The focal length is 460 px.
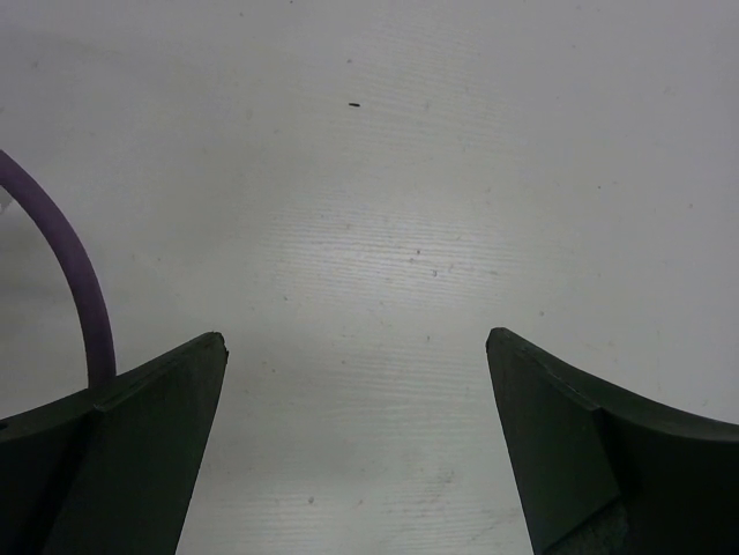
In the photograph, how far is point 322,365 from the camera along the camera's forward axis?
0.296 m

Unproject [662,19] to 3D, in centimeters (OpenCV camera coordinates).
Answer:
(23.0, -20.7, 35.7)

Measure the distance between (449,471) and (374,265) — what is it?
0.488 ft

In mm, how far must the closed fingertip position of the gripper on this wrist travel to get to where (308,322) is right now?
151

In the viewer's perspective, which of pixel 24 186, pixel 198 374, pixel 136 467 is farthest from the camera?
pixel 24 186

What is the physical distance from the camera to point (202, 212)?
0.286m

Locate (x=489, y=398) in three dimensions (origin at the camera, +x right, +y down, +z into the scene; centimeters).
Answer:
(8.1, 8.2, 31.7)

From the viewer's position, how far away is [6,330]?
0.263 metres

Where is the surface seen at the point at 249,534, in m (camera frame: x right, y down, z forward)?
(-0.076, 0.159, 0.283)

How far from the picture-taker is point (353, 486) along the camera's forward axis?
0.973 feet

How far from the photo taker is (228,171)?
0.951 feet

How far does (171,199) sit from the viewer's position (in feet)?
0.928

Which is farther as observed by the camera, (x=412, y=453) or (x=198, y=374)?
(x=412, y=453)

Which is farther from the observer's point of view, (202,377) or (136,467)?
(202,377)

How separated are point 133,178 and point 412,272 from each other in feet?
0.611

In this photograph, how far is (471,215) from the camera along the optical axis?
12.60 inches

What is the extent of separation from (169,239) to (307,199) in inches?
3.54

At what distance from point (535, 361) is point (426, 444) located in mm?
218

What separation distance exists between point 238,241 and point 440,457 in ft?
0.644

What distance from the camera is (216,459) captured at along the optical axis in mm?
282

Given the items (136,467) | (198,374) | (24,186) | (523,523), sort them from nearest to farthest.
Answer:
(136,467)
(198,374)
(24,186)
(523,523)

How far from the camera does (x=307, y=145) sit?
0.985 feet

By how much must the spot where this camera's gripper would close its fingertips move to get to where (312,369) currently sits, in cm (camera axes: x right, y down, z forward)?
(-3.3, 3.8, 14.6)

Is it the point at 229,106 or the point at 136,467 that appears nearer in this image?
the point at 136,467

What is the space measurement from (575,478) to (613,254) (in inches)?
11.75

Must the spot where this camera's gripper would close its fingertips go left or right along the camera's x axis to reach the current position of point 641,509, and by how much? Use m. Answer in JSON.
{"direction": "right", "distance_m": 0.044}

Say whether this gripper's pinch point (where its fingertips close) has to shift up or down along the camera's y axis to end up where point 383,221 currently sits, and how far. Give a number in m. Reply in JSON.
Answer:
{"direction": "up", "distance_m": 0.059}
